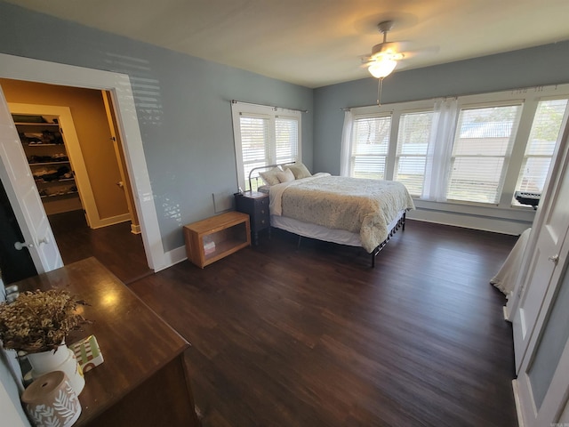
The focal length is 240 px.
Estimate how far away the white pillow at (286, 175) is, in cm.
402.0
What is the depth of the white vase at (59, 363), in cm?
78.6
